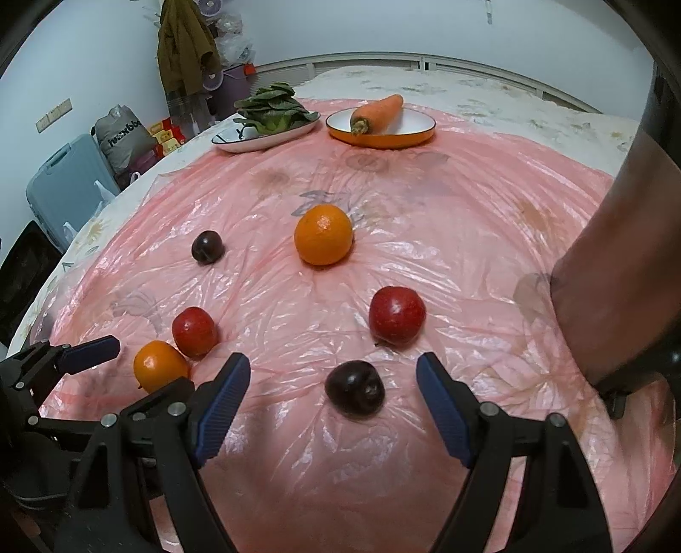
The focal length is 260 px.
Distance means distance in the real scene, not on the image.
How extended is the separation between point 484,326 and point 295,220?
167 mm

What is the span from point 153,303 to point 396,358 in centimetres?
18.9

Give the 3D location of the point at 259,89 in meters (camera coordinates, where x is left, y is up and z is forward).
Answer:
(0.125, 0.328, 0.337)

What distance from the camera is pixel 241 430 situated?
115 millimetres

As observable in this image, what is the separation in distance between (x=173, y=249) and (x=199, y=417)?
19.5 cm

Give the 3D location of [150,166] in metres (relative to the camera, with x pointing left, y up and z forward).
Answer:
(1.078, 0.699, 1.144)

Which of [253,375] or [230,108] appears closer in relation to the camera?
[253,375]

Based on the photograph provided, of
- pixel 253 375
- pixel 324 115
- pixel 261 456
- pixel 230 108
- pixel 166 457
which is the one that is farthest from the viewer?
pixel 230 108

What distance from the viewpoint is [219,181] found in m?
0.273

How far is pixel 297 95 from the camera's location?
60.4 centimetres

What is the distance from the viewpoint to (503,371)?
4.66 inches

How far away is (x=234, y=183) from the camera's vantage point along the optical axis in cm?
25.9

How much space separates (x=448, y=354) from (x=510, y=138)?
0.417 meters

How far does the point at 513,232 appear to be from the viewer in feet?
0.613

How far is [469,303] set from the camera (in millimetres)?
149

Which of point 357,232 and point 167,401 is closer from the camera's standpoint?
point 167,401

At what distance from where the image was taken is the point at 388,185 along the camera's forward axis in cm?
23.7

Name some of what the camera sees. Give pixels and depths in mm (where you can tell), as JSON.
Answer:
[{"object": "dark plum", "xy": [356, 387], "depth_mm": 110}, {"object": "blue case", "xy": [68, 187]}]
